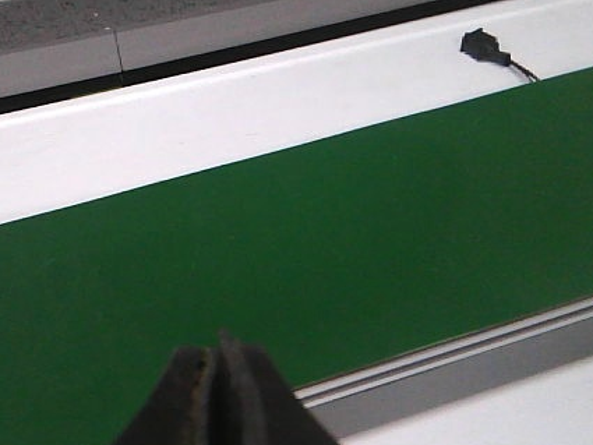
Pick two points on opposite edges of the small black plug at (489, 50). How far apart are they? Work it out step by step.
Physical size ≈ 4.3 cm
Edges: (463, 35), (511, 62)
Size in the image = √((511 - 463)² + (62 - 35)²) = 55 px
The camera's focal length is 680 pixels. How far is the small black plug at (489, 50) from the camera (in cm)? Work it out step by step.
Depth = focal length · physical size / size in the image = 680 · 4.3 / 55 = 53.2 cm
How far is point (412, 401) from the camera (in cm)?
37.1
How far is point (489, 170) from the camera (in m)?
0.39
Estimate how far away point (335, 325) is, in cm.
33.0
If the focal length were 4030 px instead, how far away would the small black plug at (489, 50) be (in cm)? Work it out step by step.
Depth = focal length · physical size / size in the image = 4030 · 4.3 / 55 = 315.1 cm
